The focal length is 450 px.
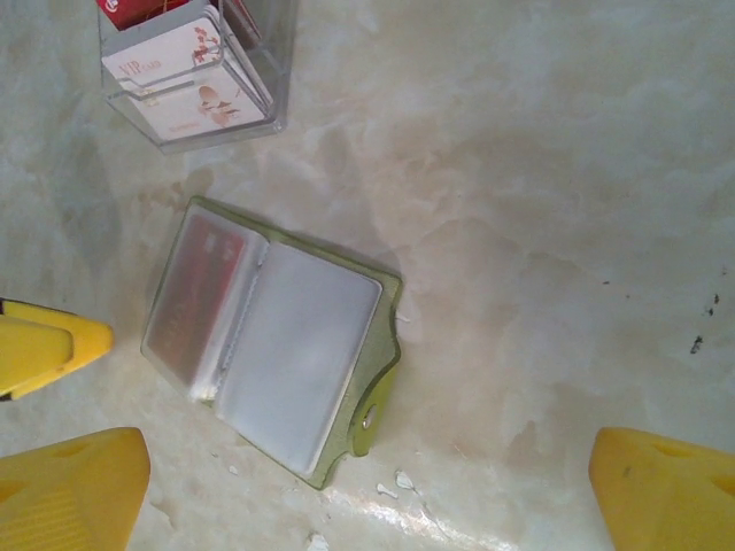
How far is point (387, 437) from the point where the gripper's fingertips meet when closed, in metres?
0.11

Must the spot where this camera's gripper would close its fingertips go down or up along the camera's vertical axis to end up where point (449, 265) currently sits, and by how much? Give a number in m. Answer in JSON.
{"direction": "up", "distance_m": 0.042}

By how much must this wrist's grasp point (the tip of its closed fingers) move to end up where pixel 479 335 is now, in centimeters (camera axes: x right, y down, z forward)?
(4.4, -1.3, 8.9)

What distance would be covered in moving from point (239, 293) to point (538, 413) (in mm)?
153

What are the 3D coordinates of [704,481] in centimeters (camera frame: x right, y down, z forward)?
(5.1, 3.1, 6.8)

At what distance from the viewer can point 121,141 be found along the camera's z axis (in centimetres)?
33.2

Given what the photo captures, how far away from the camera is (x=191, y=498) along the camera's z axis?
9.94 inches

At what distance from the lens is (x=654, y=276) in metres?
0.15

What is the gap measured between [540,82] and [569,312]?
0.09 metres

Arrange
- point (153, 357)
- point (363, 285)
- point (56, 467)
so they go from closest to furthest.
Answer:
point (56, 467)
point (363, 285)
point (153, 357)

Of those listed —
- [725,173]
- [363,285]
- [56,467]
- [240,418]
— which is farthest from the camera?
[240,418]

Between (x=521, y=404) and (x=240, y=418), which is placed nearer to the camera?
(x=521, y=404)

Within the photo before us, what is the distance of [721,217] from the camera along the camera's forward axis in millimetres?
147

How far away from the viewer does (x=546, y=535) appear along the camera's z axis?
162mm

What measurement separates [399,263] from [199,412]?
0.486 ft

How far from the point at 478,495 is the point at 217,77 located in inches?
9.12

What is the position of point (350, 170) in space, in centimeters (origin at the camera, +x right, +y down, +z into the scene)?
(-0.8, -5.4, 22.4)

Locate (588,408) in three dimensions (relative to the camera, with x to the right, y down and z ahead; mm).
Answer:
(79, 45, 160)

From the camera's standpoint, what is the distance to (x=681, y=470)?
71 mm

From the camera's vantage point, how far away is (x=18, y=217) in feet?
1.32

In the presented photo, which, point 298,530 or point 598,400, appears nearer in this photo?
point 598,400

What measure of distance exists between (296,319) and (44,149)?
333 millimetres

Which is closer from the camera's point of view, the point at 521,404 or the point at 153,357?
the point at 521,404

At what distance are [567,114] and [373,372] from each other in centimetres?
13.2

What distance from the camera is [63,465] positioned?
0.07 m

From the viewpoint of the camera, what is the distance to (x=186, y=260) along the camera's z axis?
0.26 meters

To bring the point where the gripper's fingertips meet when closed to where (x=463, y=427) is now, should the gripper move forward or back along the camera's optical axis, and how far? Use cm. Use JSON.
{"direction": "forward", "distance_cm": 8.8}
